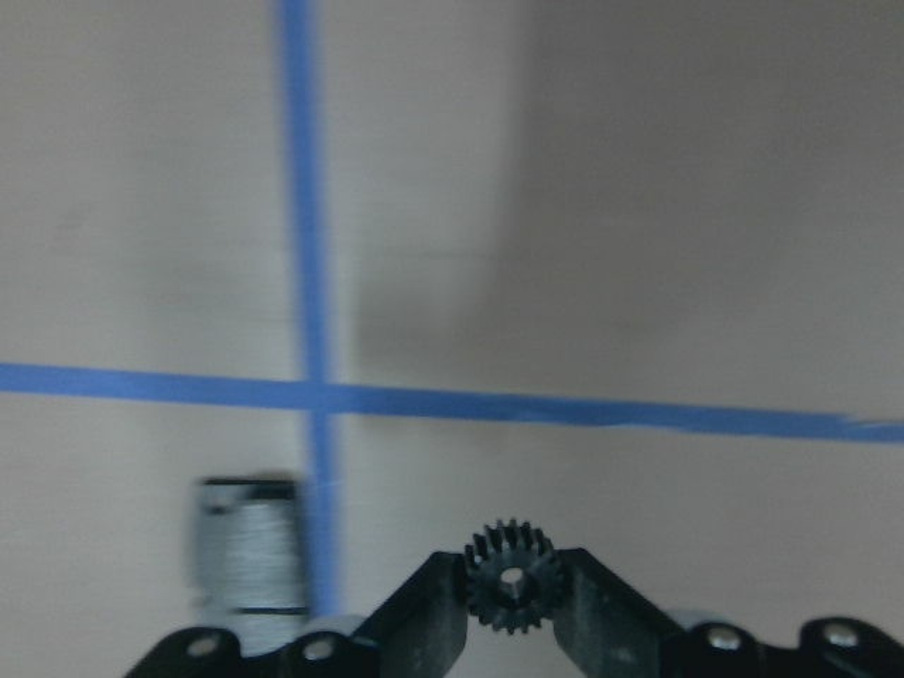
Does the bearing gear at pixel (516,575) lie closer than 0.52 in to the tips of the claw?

No

